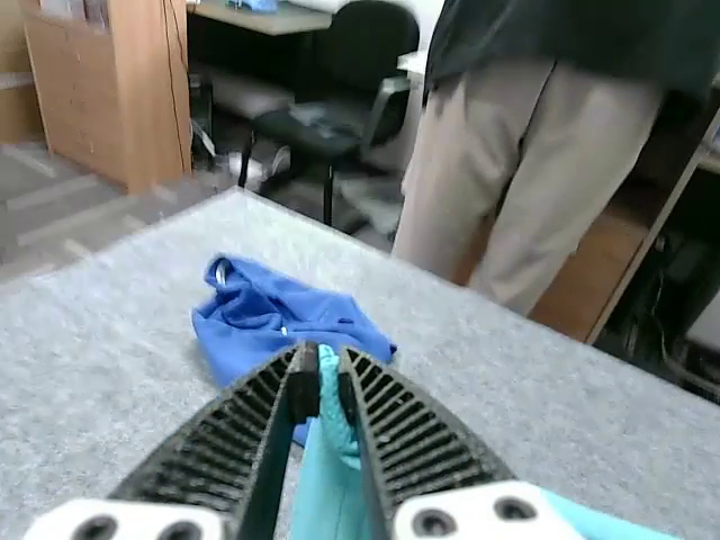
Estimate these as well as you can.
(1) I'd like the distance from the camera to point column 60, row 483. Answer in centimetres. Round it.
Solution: It's roughly 39 cm from the lens.
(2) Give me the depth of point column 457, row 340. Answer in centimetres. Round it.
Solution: The camera is 54 cm from point column 457, row 340.
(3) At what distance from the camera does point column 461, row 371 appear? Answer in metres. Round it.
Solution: Roughly 0.51 m.
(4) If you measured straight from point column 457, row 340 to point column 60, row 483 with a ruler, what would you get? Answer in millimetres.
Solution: Somewhere around 377 mm.
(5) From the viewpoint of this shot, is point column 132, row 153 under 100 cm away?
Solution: No.
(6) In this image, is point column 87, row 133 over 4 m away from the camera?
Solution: No.
